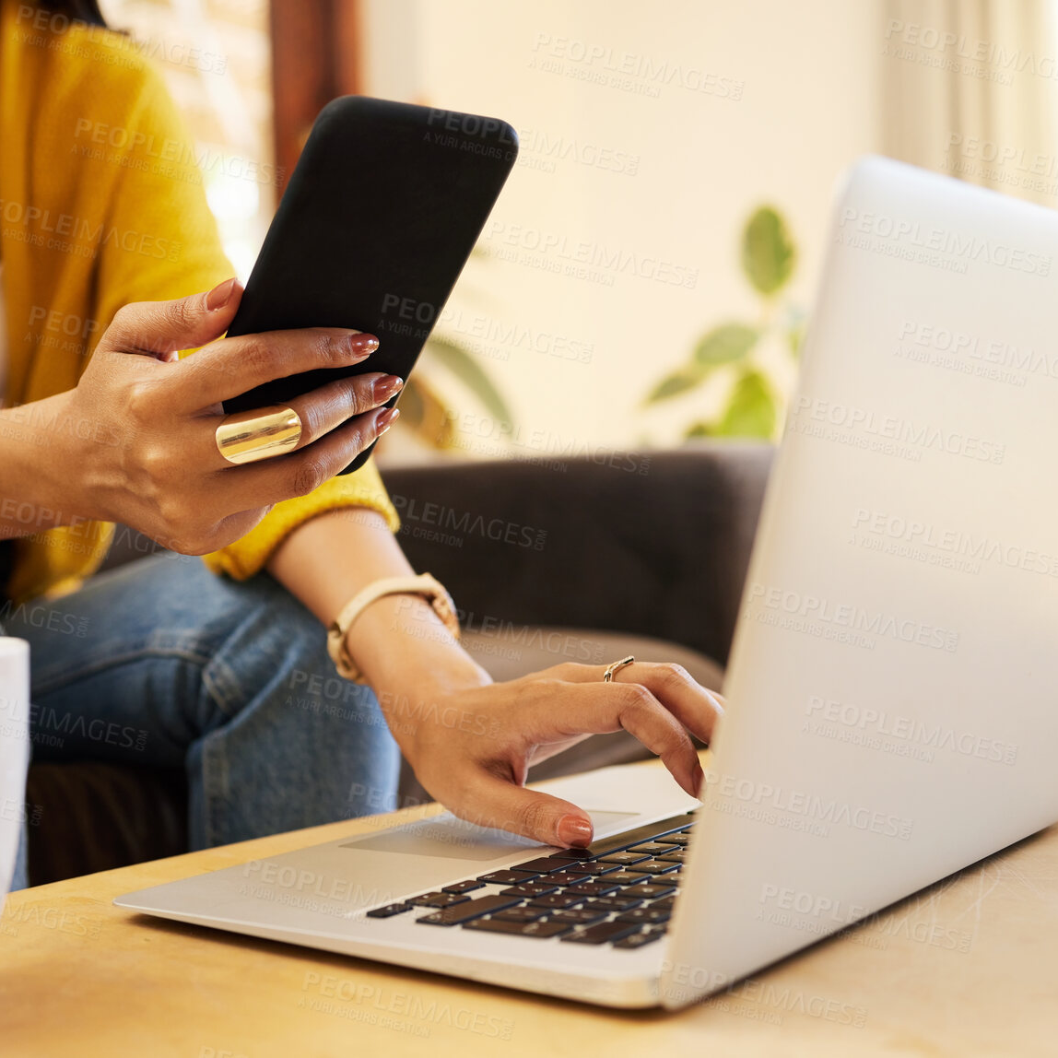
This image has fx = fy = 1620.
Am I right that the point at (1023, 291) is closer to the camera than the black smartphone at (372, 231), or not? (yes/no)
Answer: Yes
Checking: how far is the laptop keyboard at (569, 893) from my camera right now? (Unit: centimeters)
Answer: 56.0 cm
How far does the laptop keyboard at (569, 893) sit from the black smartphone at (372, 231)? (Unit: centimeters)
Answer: 29.1 cm
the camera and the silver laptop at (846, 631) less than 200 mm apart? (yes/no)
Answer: No
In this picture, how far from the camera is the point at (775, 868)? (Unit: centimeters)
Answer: 49.0 cm
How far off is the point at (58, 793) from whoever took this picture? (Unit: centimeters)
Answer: 99.6 cm
